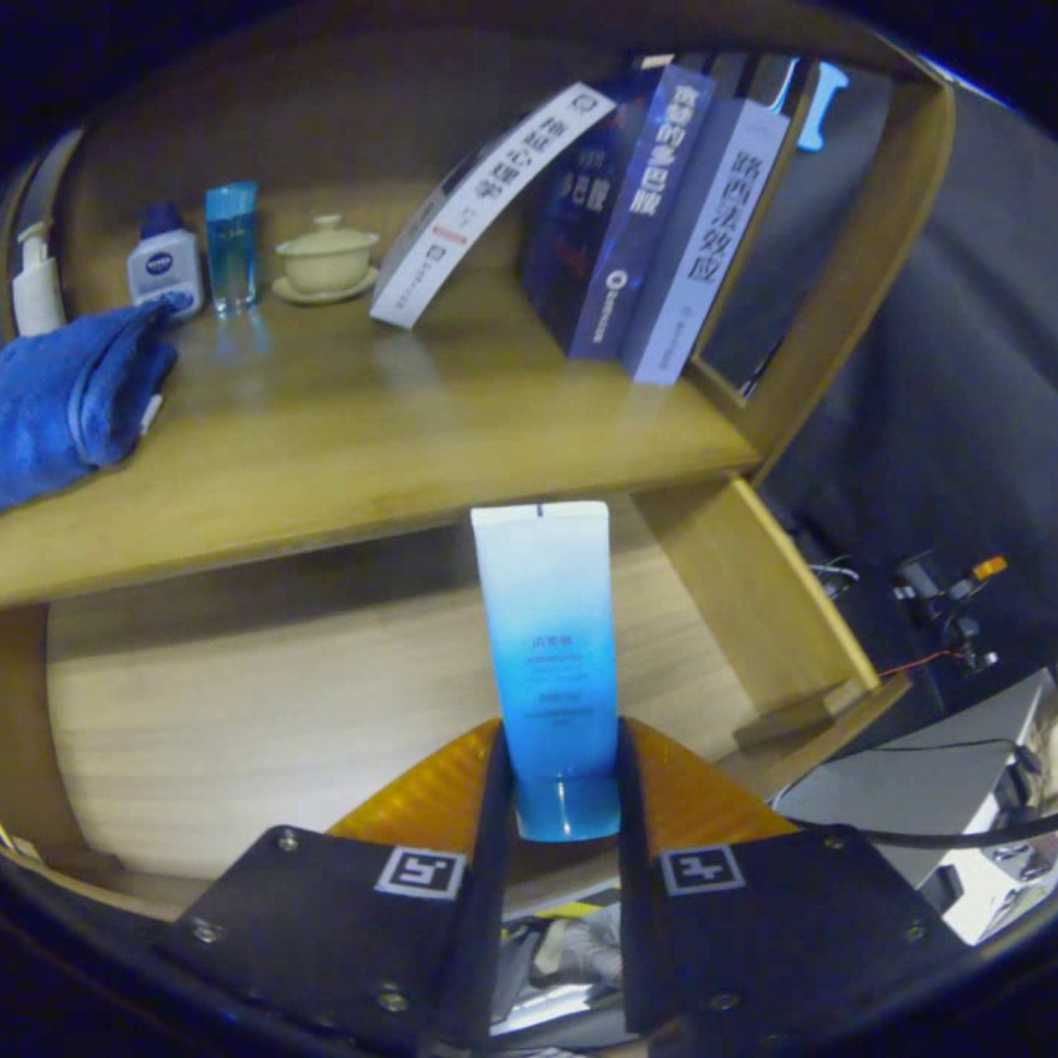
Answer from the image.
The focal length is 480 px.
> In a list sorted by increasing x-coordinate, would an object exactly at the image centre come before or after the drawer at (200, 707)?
after
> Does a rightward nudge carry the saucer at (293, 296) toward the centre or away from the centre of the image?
toward the centre
